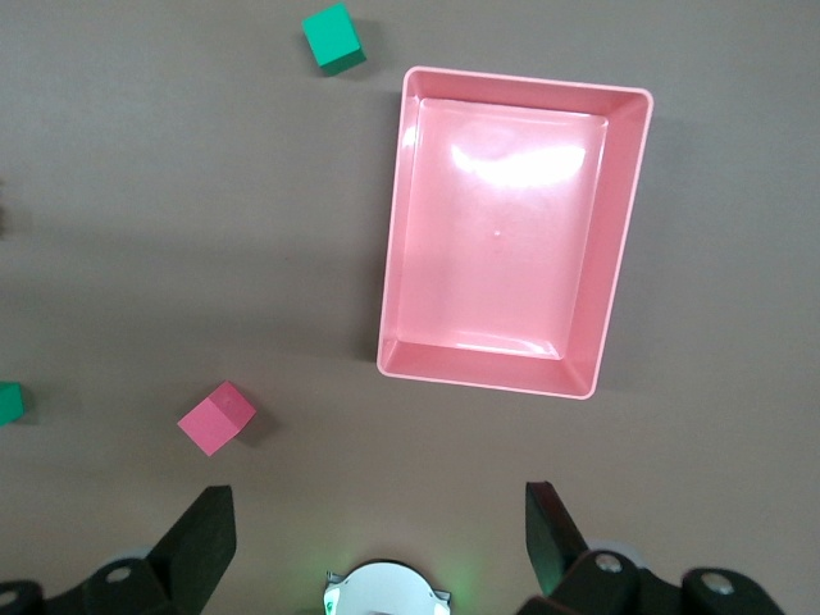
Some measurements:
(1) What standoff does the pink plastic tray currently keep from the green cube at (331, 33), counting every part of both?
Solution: 61 millimeters
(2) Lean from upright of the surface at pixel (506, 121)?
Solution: 89°
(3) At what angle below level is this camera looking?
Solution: 76°
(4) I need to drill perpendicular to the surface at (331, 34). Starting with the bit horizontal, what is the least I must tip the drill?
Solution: 89°
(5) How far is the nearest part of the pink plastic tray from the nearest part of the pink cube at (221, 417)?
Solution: 209 millimeters
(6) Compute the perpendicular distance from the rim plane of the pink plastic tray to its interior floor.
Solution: 90 millimeters
